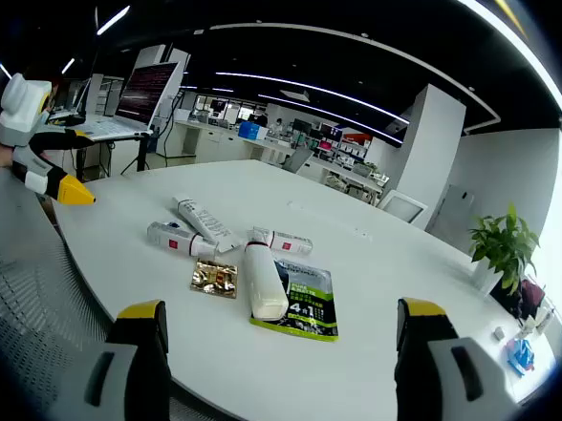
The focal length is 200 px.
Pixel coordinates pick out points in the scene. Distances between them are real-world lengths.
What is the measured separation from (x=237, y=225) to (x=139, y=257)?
0.736 ft

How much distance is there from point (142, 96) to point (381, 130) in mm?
5338

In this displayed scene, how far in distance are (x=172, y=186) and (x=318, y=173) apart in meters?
2.162

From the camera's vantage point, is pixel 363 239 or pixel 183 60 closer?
pixel 363 239

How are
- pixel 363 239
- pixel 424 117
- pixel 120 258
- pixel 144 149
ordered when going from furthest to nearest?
pixel 424 117
pixel 144 149
pixel 363 239
pixel 120 258

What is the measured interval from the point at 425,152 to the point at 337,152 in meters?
2.928

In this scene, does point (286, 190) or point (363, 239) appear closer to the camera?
point (363, 239)

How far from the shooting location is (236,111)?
5014 mm

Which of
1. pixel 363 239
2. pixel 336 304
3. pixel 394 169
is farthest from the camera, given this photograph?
pixel 394 169

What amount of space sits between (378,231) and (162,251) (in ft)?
2.287

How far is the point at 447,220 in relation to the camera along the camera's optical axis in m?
2.261

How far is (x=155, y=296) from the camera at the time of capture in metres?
0.195

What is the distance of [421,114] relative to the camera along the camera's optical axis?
1965 millimetres

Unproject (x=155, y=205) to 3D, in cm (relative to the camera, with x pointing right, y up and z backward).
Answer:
(-27.8, 1.2, -38.6)

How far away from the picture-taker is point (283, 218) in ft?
1.782

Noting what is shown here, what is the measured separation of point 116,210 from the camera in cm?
31.1

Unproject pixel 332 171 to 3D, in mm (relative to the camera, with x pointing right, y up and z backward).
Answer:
(644, 497, -2462)

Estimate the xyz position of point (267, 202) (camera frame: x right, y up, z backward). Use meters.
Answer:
(-0.042, 0.023, -0.613)

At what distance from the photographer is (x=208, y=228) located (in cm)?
34.7

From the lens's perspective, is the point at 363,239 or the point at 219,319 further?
the point at 363,239

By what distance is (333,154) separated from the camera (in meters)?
4.889

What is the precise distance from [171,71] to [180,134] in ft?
10.597

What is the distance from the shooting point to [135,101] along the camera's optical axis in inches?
19.76
